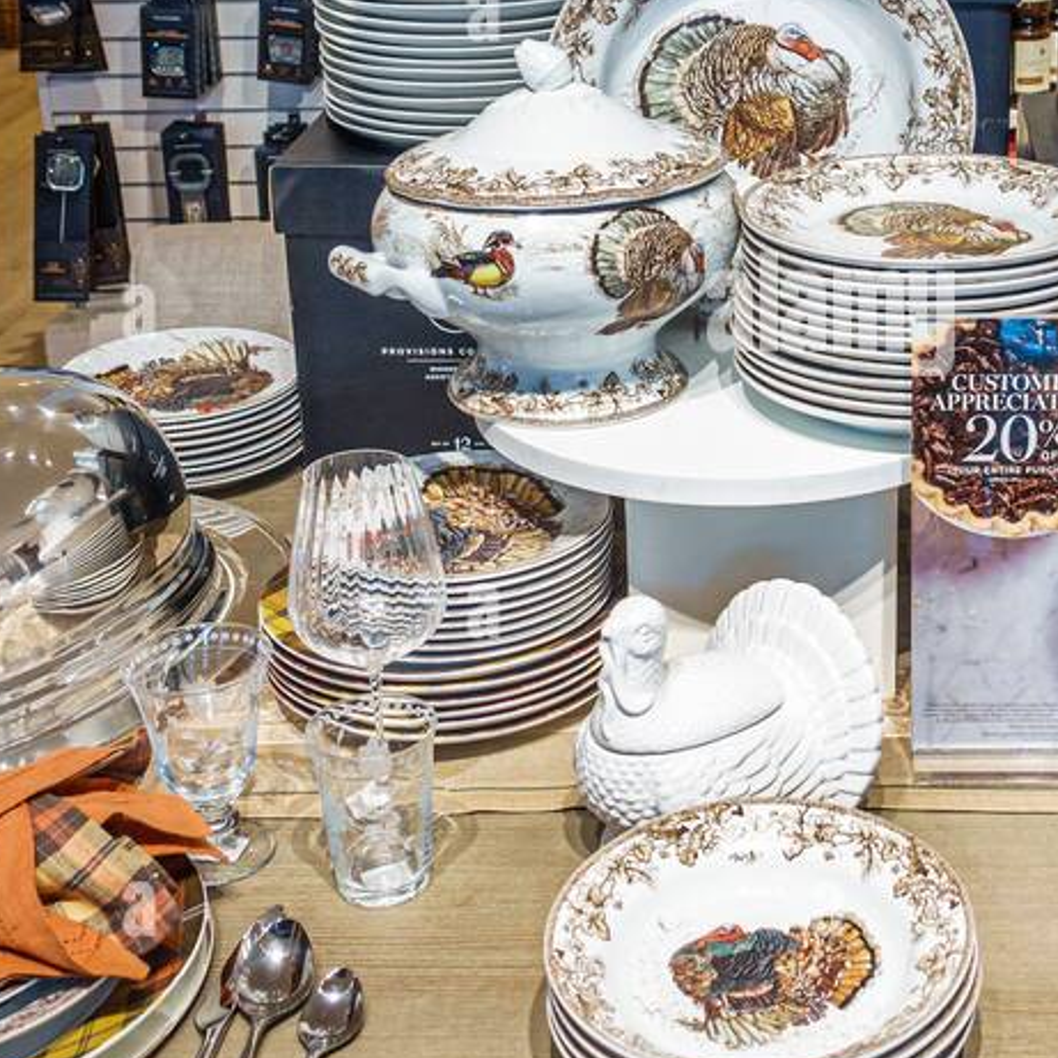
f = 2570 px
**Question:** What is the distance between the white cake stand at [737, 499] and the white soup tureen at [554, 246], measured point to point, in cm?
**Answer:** Roughly 22cm

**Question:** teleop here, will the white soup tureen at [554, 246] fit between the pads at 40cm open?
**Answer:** Yes

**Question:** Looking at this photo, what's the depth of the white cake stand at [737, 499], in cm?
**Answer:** Roughly 173cm

